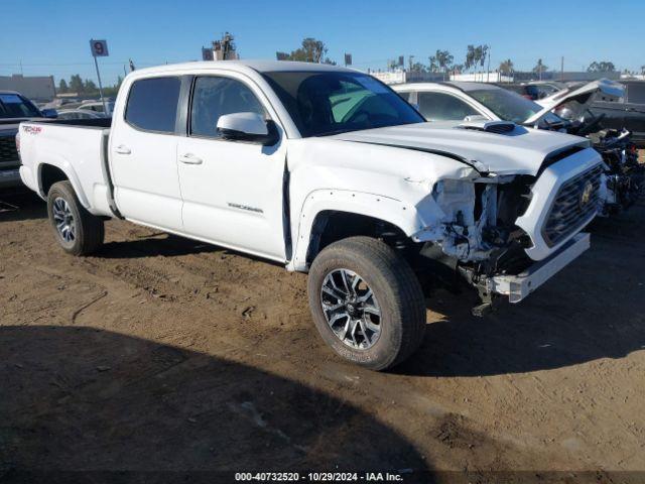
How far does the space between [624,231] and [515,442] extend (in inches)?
182

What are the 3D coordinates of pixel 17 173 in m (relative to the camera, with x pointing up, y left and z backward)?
(1.08, 4.82, -8.62)

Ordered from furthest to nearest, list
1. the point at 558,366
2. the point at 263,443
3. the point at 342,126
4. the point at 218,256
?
the point at 218,256
the point at 342,126
the point at 558,366
the point at 263,443

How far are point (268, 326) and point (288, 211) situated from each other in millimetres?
999

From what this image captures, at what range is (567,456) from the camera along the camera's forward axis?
2812mm

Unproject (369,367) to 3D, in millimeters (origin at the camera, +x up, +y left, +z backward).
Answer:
(-838, -313, -3645)

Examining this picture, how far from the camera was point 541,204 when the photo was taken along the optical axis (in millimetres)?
3320

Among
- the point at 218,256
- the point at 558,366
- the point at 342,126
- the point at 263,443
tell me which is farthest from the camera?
the point at 218,256

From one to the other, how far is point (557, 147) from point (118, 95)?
13.6 feet

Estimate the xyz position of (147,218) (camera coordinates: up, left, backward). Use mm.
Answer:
(229, 1688, -5266)

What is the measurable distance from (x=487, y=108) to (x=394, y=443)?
18.3ft

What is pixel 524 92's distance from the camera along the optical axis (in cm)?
1777

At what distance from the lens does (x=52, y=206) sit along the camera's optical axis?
21.1 feet

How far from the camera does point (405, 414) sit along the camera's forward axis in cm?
320

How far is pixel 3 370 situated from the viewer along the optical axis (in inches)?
149

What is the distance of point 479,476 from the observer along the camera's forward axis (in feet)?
8.84

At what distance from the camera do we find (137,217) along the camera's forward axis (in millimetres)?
5363

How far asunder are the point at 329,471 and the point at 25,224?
719 centimetres

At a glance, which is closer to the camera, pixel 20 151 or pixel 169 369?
pixel 169 369

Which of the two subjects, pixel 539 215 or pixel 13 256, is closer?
pixel 539 215

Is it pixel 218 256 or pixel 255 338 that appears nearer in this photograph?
pixel 255 338

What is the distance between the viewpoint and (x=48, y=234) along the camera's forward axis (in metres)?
7.55

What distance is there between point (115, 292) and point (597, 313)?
4278 millimetres
